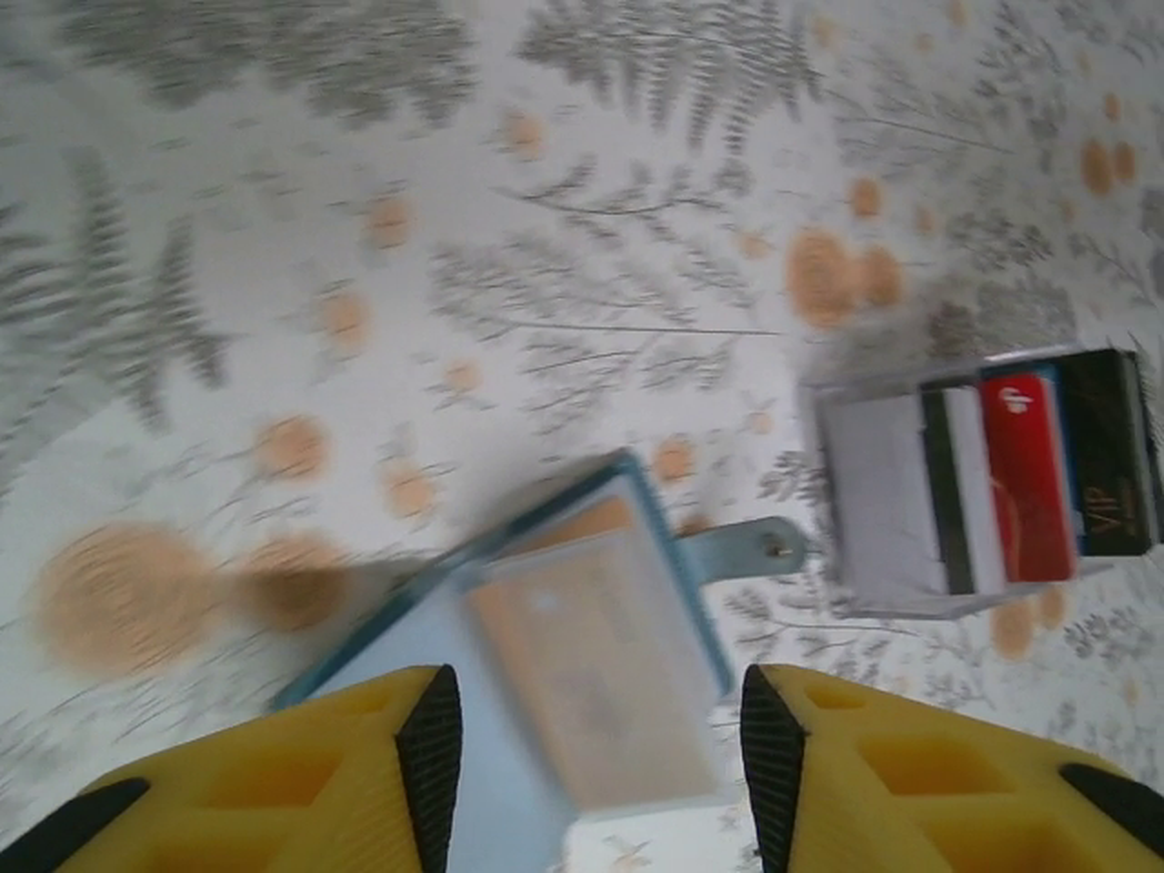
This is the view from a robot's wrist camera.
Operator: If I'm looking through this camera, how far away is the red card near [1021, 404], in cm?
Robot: 28.9
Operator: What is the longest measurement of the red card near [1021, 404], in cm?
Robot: 8.5
